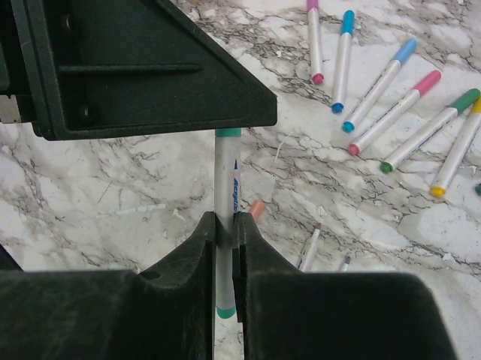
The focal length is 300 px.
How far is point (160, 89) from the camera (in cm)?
11.5
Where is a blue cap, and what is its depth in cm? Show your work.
Location: (409, 45)
Opposite edges: (398, 60), (415, 40)
Size in pixels = √((415 - 398)² + (60 - 40)²) = 26 px
Actual size ≈ 2.8 cm
Distance from the camera = focal length × actual size / size in pixels = 300 × 2.8 / 26 = 32.3 cm
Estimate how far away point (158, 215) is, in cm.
33.9
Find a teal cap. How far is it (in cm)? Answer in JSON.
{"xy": [470, 97], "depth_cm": 29.2}
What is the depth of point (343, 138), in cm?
31.7
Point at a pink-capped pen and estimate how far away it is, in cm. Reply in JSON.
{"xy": [314, 22], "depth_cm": 34.2}
